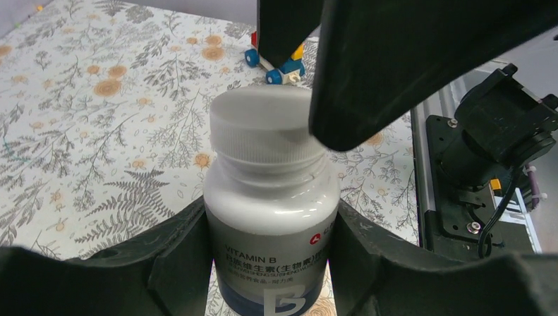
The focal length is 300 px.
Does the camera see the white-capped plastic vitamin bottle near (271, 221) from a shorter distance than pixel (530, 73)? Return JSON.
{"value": true}
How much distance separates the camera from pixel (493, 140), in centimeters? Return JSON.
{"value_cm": 30.7}
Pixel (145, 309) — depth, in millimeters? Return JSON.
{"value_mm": 65}
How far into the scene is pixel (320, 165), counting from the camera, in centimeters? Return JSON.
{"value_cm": 9.9}
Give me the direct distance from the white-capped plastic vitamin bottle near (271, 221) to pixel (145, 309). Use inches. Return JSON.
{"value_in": 1.6}
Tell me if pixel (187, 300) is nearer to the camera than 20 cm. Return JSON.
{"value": true}
